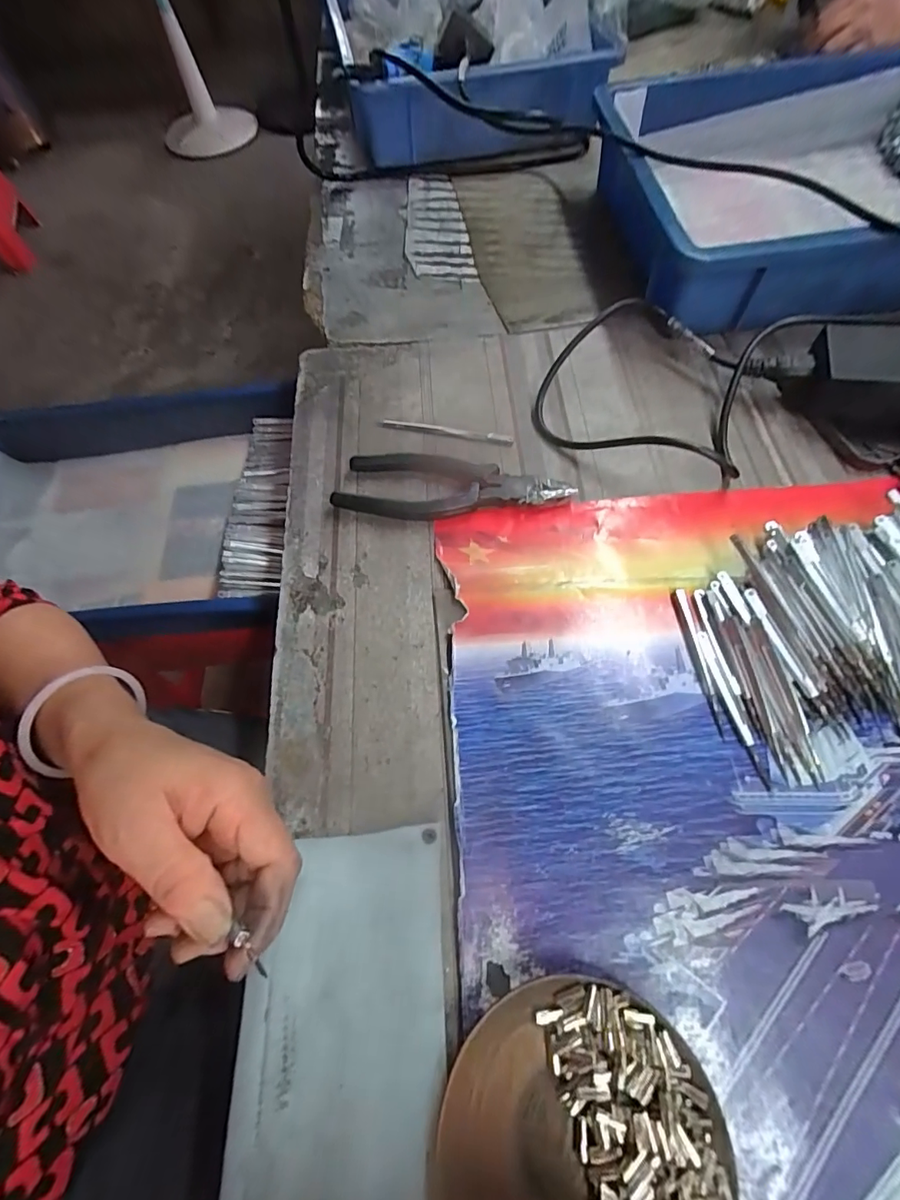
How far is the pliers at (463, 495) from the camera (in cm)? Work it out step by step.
Opposite edges: (330, 494), (577, 494)
True size parallel to the image plane ~ 17.8 cm
Size in the image = 577 - 330 = 247 px
Focal length ~ 490 px
Depth = focal length * true size / size in the image = 490 * 17.8 / 247 = 35.3 cm
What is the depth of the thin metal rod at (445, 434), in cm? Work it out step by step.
Opposite edges: (378, 422), (513, 442)
True size parallel to the image plane ~ 10.8 cm
Size in the image = sqrt((513 - 378)**2 + (442 - 422)**2) = 136 px
Depth = focal length * true size / size in the image = 490 * 10.8 / 136 = 38.9 cm
